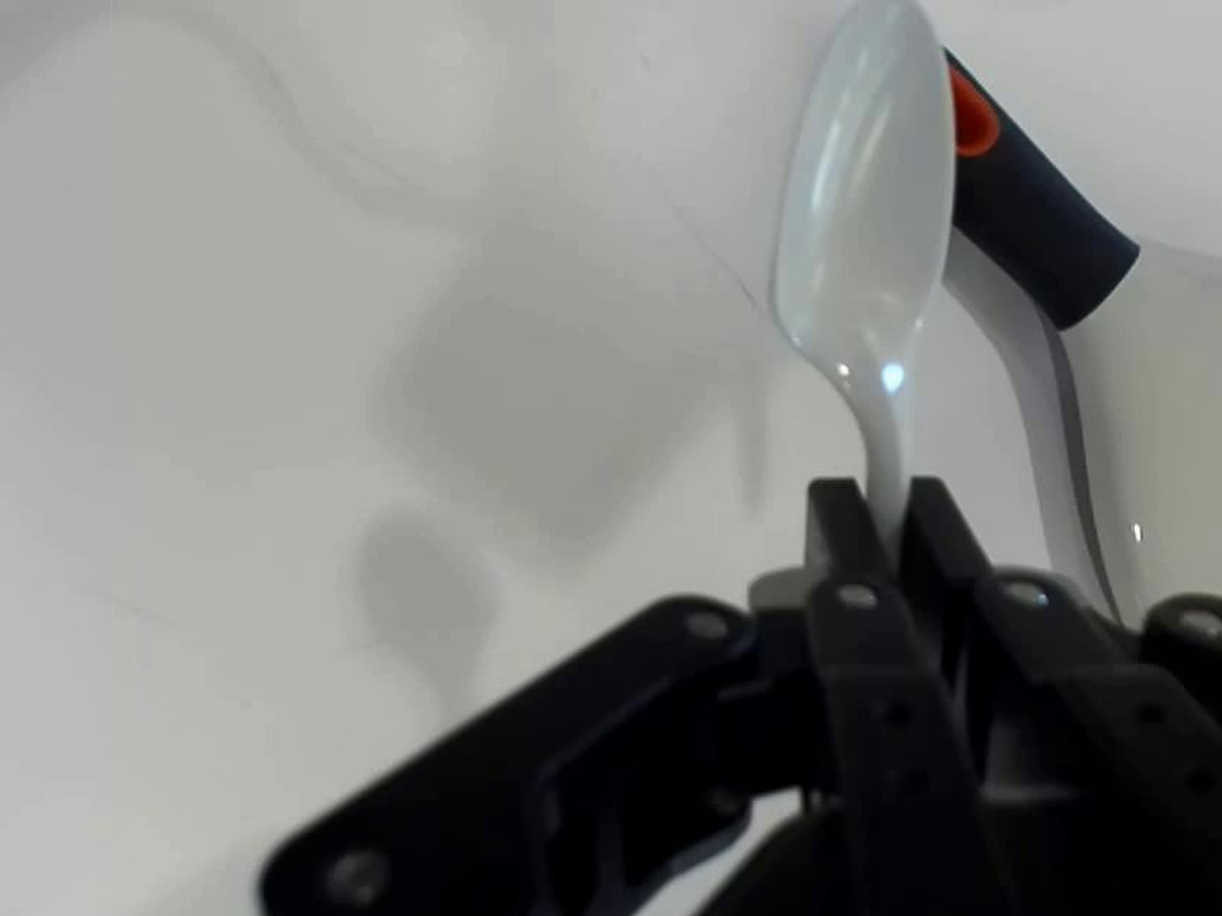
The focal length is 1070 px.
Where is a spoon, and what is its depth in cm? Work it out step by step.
Pixel: (862, 243)
Endpoints: (773, 258), (939, 284)
Apparent span = sqrt((939 - 773)**2 + (284 - 258)**2) = 168 px
True span ~ 3.0 cm
Distance from the camera = focal length * true span / apparent span = 1070 * 3.0 / 168 = 19.1 cm
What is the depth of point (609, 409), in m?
0.305
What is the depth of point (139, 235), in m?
0.268
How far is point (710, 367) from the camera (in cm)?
31.4
